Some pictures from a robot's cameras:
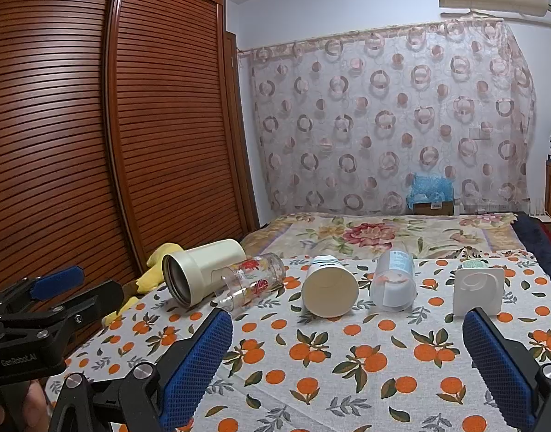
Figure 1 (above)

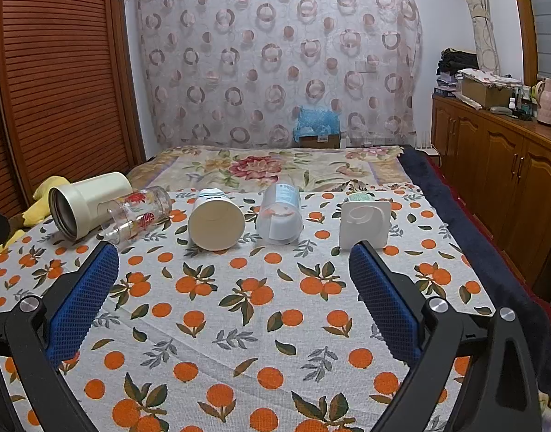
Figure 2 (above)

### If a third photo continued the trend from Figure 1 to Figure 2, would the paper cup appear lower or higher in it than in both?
higher

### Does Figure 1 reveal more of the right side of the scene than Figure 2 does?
no

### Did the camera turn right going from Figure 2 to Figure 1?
no

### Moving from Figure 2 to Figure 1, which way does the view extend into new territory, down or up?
up

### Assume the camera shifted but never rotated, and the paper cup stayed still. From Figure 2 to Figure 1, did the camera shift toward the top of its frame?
yes

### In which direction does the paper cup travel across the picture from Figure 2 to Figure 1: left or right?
right

